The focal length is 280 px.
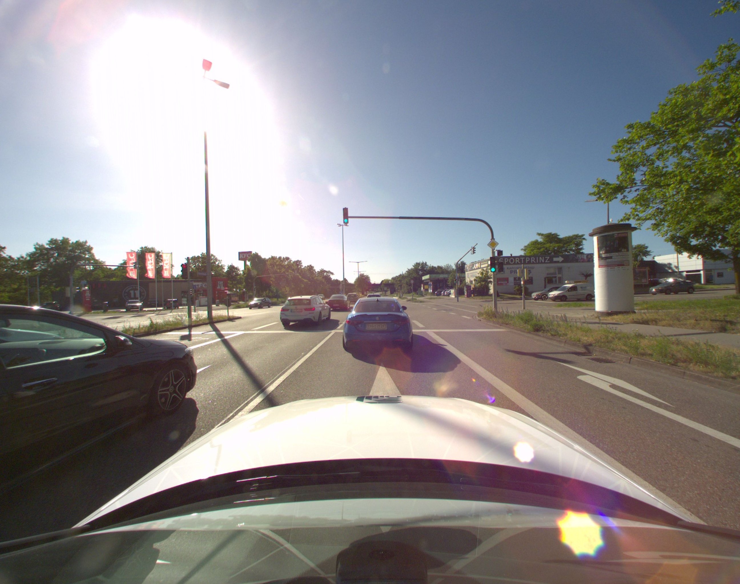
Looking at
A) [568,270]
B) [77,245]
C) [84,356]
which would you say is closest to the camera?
[84,356]

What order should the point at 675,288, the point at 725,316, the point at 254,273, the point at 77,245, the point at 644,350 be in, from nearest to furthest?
1. the point at 644,350
2. the point at 725,316
3. the point at 675,288
4. the point at 254,273
5. the point at 77,245

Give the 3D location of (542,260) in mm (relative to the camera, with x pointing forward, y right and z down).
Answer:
(44828, 27023, -4724)

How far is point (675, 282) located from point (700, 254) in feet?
50.7

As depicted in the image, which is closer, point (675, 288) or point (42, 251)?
point (675, 288)

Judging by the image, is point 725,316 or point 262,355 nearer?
point 262,355

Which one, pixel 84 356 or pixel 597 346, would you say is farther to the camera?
pixel 597 346

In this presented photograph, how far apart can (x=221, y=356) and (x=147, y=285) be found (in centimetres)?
6713

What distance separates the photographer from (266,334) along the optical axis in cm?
1077

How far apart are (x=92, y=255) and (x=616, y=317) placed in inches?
3867

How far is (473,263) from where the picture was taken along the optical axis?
55.1 meters

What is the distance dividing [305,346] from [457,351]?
13.8 ft

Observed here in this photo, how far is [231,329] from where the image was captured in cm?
1258

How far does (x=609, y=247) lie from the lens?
12428mm

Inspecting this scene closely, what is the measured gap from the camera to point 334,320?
15.3m

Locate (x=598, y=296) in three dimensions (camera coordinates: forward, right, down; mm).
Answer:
(12984, 10461, 293)

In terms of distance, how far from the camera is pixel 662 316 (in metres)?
9.95

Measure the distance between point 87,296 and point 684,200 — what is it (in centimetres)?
6696

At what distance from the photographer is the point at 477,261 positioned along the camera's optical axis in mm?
52815

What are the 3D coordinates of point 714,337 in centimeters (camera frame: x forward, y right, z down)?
(683, 837, 114)

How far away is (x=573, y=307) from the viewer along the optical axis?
19.5m

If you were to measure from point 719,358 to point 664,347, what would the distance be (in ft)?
3.53

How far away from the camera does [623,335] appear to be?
747 cm
